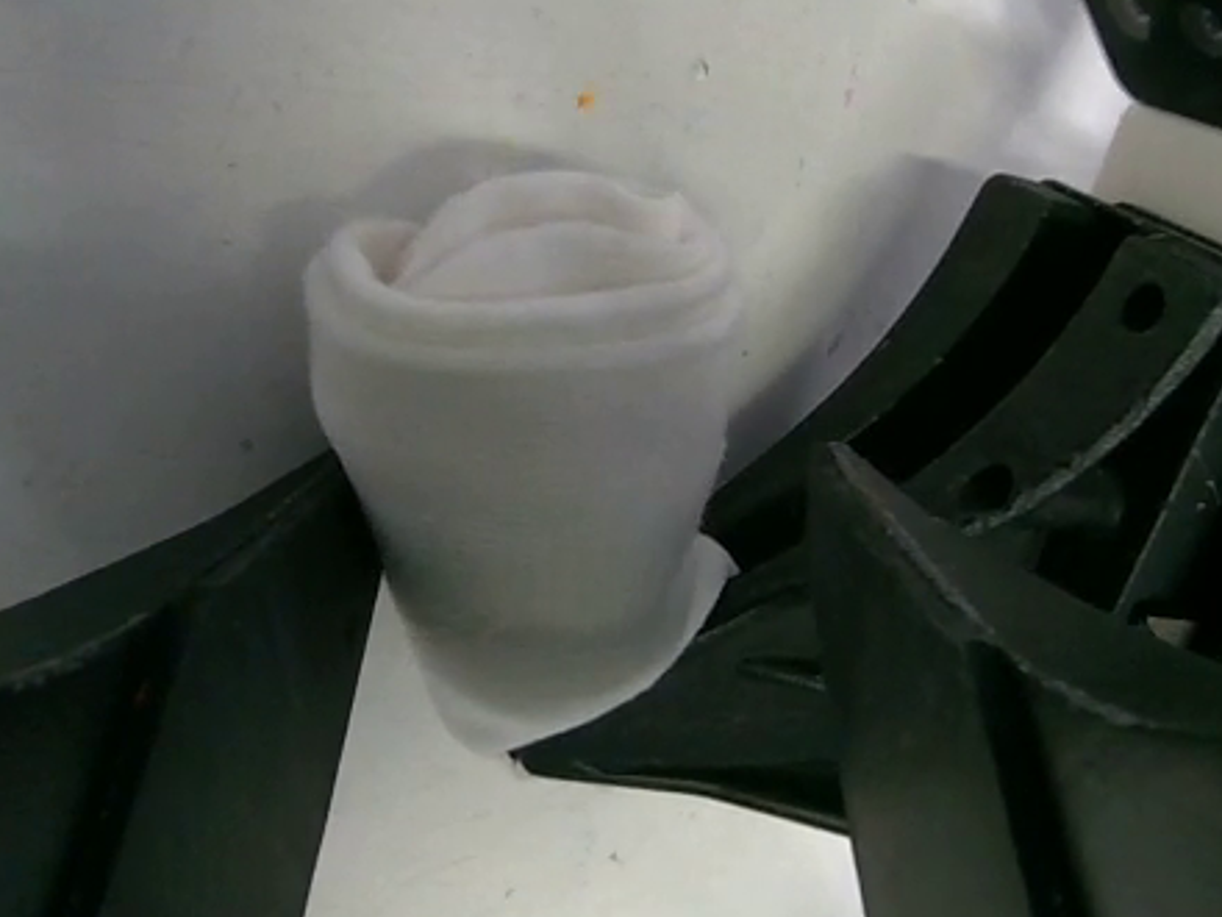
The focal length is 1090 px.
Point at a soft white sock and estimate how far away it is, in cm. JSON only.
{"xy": [517, 354], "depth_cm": 12.1}
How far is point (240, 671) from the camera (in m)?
0.094
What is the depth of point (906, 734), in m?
0.090
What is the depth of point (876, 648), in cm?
10.1
